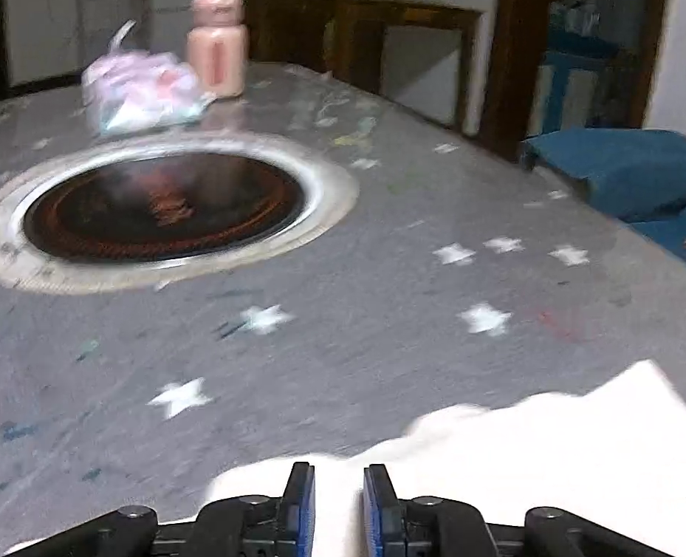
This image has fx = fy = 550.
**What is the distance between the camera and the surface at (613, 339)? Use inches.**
11.2 in.

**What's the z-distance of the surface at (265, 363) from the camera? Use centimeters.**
24.8 cm.

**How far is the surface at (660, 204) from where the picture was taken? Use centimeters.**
125.2 cm.

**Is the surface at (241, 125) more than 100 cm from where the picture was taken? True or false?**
False.

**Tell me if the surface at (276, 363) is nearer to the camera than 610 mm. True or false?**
True.

